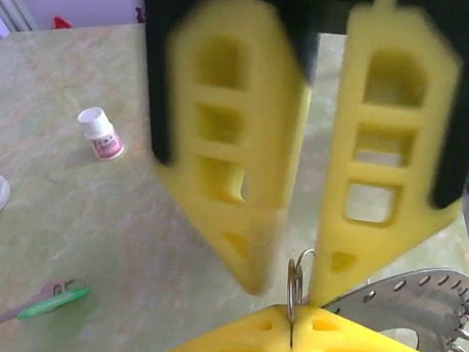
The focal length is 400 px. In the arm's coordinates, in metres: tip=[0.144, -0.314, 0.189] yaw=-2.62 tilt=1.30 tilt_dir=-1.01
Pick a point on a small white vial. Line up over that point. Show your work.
Small white vial: at (100, 132)
Going straight down, the gripper lands: below the picture
Gap right in the picture ~ -0.215 m
Gap up in the picture ~ 0.268 m
Picture right, in the arm's axes = (cos(yaw), sin(yaw)) = (cos(-2.62), sin(-2.62)) = (-0.867, -0.498)
Picture up, in the arm's axes = (-sin(yaw), cos(yaw)) = (0.498, -0.867)
Move = gap right * picture right + gap up * picture up = -0.215 * (-0.867, -0.498) + 0.268 * (0.498, -0.867) = (0.320, -0.125) m
Goal = tip + move = (0.144, -0.314) + (0.320, -0.125) = (0.464, -0.439) m
Length of the move = sqrt(0.320**2 + (-0.125)**2) = 0.344 m
Lined up to begin with (within 0.02 m)? 0.344 >= 0.02, so no
